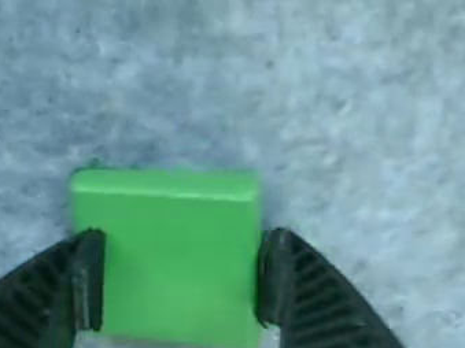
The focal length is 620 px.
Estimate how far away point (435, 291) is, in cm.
12.7
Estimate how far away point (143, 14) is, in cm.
11.0
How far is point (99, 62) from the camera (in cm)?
11.3
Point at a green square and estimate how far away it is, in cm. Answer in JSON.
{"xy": [168, 244], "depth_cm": 11.6}
